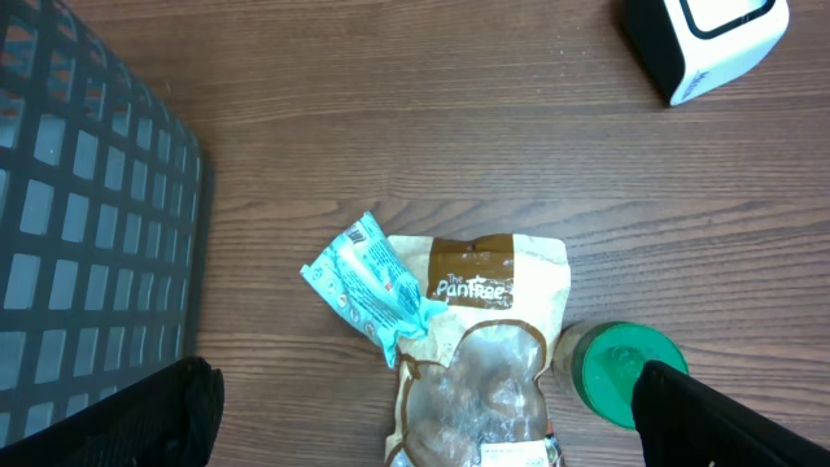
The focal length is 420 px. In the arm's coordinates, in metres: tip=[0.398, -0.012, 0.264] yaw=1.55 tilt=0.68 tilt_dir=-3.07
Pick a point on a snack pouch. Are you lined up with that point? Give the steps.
Snack pouch: pixel (471, 410)
Where the gripper would land if lowered vertically: (437, 344)
Offset right in the image ≈ 0.025 m
Offset up in the image ≈ -0.047 m
Image right, in the arm's axes = (cos(yaw), sin(yaw)) = (cos(1.55), sin(1.55)) = (0.021, 1.000)
Image up, in the arm's axes = (-sin(yaw), cos(yaw)) = (-1.000, 0.021)
Move = offset right · image right + offset up · image up = 0.025 · (0.021, 1.000) + (-0.047) · (-1.000, 0.021) = (0.048, 0.024) m
New position = tip + move = (0.398, -0.012) + (0.048, 0.024) = (0.446, 0.012) m
Distance to move = √(0.048² + 0.024²) = 0.054 m
Lined up (within 0.02 m)? 0.054 ≥ 0.02, so no
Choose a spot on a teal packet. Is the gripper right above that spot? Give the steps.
Teal packet: pixel (358, 276)
Where the gripper would land if lowered vertically: (437, 344)
Offset right in the image ≈ -0.062 m
Offset up in the image ≈ 0.052 m
Image right, in the arm's axes = (cos(yaw), sin(yaw)) = (cos(1.55), sin(1.55)) = (0.021, 1.000)
Image up, in the arm's axes = (-sin(yaw), cos(yaw)) = (-1.000, 0.021)
Move = offset right · image right + offset up · image up = -0.062 · (0.021, 1.000) + 0.052 · (-1.000, 0.021) = (-0.053, -0.061) m
New position = tip + move = (0.398, -0.012) + (-0.053, -0.061) = (0.345, -0.073) m
Distance to move = √((-0.053)² + (-0.061)²) = 0.081 m
Lined up (within 0.02 m)? 0.081 ≥ 0.02, so no
